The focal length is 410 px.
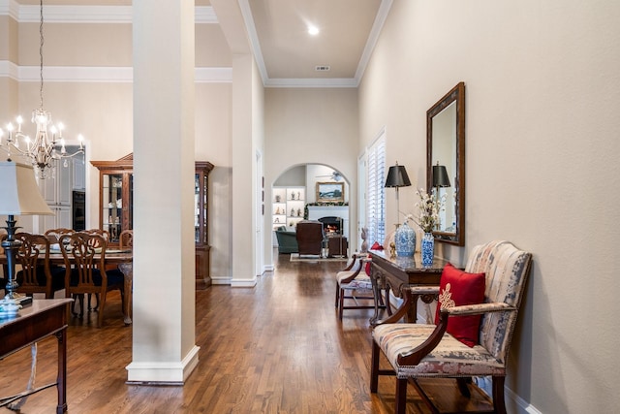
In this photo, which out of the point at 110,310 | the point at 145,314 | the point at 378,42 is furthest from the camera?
the point at 378,42

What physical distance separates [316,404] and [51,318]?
1.61 meters

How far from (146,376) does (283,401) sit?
1004mm

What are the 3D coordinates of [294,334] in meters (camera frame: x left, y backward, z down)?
(0.15, -4.00, 1.25)

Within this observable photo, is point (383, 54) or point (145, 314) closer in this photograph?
point (145, 314)

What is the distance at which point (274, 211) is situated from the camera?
16031mm

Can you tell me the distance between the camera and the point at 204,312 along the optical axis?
195 inches

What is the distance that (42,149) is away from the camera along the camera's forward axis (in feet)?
17.1

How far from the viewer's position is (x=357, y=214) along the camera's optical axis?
28.5 feet

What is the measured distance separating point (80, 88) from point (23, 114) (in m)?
1.07

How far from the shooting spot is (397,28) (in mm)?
5051

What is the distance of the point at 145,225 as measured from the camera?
289 cm

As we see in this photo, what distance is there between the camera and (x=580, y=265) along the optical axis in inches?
67.2

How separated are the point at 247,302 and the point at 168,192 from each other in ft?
9.76

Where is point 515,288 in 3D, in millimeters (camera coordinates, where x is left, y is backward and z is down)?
(-1025, -2037, 405)

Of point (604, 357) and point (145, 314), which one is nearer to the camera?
point (604, 357)

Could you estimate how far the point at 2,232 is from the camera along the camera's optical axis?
220 inches

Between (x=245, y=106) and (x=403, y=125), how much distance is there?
294 cm

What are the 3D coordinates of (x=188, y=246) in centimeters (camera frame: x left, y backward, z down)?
(91, -307, 30)

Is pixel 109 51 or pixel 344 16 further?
pixel 109 51

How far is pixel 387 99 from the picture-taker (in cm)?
569

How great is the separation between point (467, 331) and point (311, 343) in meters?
1.78

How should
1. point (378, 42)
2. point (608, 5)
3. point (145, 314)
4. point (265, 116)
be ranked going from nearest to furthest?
point (608, 5), point (145, 314), point (378, 42), point (265, 116)
